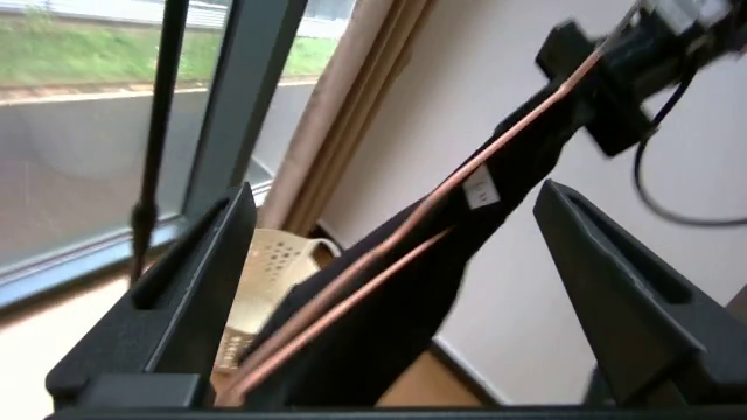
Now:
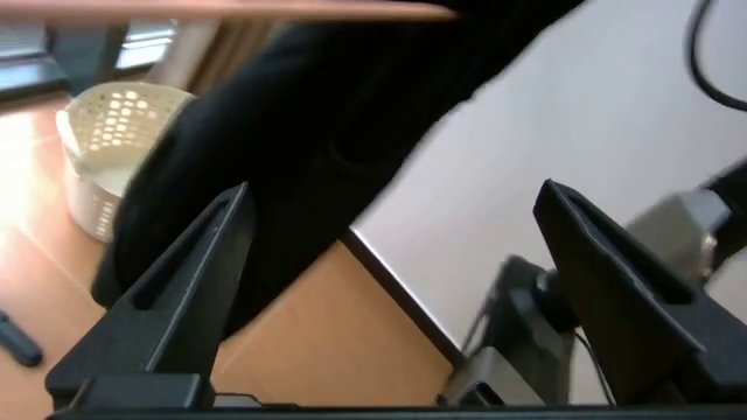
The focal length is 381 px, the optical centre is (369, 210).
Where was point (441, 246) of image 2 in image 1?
[536, 351]
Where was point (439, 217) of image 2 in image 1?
[527, 320]
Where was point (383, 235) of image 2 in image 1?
[471, 343]
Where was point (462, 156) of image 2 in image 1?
[539, 255]
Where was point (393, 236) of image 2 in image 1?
[482, 343]
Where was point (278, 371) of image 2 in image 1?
out of view
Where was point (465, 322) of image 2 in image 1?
out of view
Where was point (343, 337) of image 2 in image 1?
out of view
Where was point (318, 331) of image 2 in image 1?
out of view
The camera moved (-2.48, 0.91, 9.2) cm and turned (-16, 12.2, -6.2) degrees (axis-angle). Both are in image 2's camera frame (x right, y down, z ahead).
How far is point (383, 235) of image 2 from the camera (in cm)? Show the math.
Match in image 1: (471, 343)
Lens distortion: small
With the camera's turn undone = (471, 343) rotated by (16, -12.2, 6.2) degrees = (376, 234)
Disparity in x = 376 − 383 = -7 px, too small to triangulate
Estimated depth ≈ 167.0 cm
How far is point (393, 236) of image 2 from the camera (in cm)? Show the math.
Match in image 1: (482, 343)
Lens distortion: small
With the camera's turn undone = (482, 343) rotated by (16, -12.2, 6.2) degrees = (386, 235)
Disparity in x = 386 − 393 = -7 px, too small to triangulate
Estimated depth ≈ 164.9 cm
